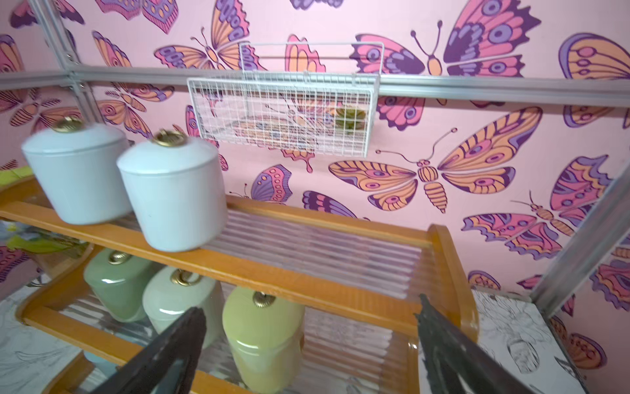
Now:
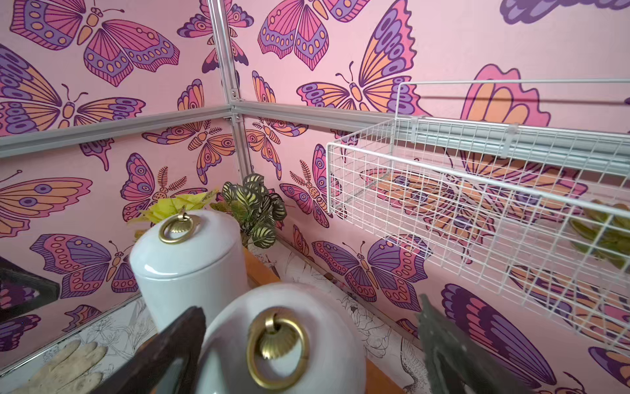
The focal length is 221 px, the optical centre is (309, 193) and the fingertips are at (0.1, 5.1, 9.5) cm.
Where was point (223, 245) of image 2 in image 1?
[111, 136]
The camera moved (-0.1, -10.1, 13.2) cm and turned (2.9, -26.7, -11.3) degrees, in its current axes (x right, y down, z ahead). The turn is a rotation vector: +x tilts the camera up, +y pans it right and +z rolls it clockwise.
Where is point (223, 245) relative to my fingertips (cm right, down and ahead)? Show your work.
In image 1: (111, 136)
Lens distortion: small, but non-square pixels can throw off triangulation
Estimated depth ~ 16.0 cm
Right of the camera ~ -6.2 cm
Down from the camera ~ 3.5 cm
From the fingertips = (right, down, depth) - fingertips = (-6.2, 3.5, 16.0) - (0.1, 5.1, 9.5) = (-6.3, -1.6, 6.5) cm
Would the fingertips close on that exact spot? no
